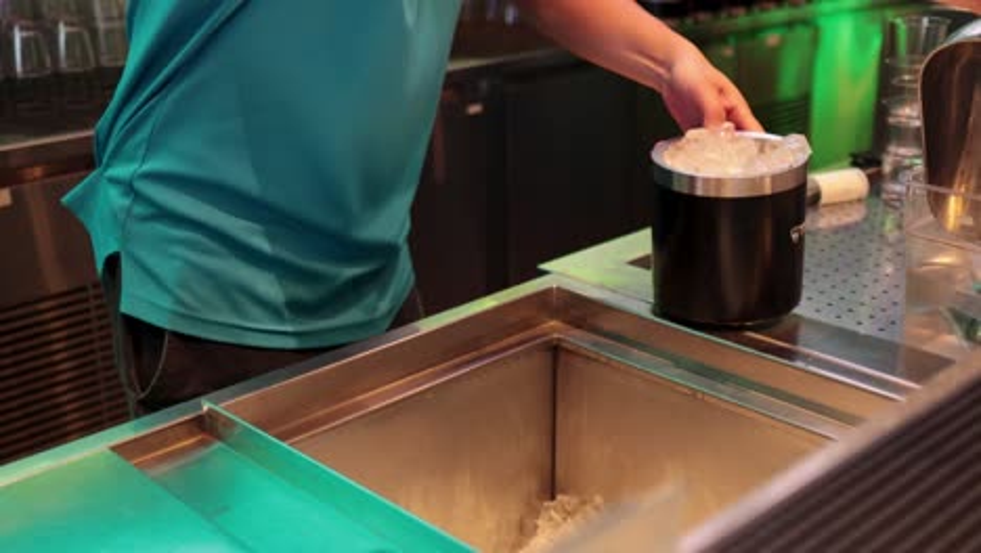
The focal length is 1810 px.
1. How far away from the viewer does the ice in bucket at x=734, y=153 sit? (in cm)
It's about 181.9 cm away.
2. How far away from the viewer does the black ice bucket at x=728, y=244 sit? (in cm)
It's about 178.7 cm away.
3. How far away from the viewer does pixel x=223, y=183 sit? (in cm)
It's about 183.3 cm away.
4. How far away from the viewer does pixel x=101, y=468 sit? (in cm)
It's about 157.8 cm away.
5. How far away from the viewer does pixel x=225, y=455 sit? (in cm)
It's about 162.0 cm away.
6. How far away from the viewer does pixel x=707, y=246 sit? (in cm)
It's about 179.4 cm away.
